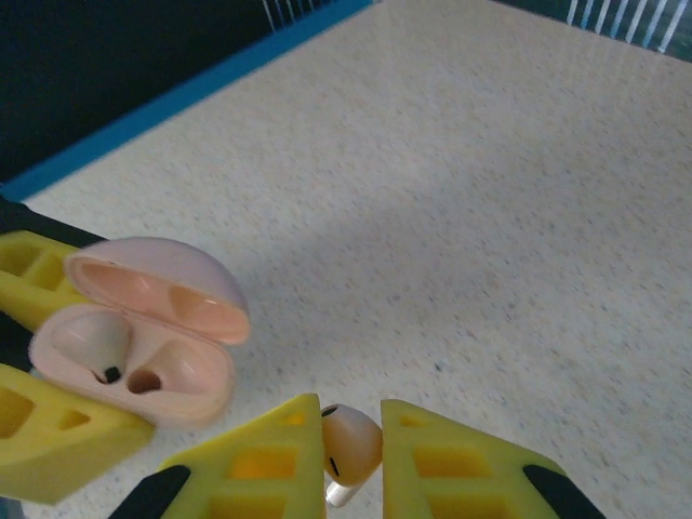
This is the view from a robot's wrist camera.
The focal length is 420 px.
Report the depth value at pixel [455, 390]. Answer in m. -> Around 0.285 m.
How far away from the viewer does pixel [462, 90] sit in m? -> Its depth is about 0.470 m.
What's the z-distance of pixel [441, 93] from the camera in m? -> 0.473 m or so.
